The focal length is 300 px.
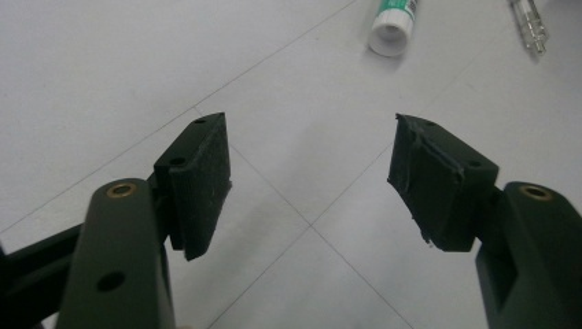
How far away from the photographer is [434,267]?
14.3cm

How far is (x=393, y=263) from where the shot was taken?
0.466ft

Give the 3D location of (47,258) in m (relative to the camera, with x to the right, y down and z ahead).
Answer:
(-0.056, 0.021, 0.068)

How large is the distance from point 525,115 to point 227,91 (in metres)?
0.187

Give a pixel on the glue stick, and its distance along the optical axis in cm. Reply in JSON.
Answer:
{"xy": [393, 21], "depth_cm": 17.8}

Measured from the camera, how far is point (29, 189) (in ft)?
0.457

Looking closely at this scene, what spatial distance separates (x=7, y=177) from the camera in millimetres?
140

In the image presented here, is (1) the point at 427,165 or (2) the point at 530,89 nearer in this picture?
(1) the point at 427,165

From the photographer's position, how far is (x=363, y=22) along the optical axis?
0.210m

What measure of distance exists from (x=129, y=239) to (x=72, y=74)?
6.11 inches

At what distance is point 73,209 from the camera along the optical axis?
13.8 cm

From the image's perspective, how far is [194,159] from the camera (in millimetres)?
80

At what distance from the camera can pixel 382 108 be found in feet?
0.591

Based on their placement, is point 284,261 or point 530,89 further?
point 530,89

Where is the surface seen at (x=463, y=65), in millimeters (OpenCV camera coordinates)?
(118, -68, 202)

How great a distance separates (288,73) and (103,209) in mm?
140

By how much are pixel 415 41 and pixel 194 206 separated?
0.195 metres
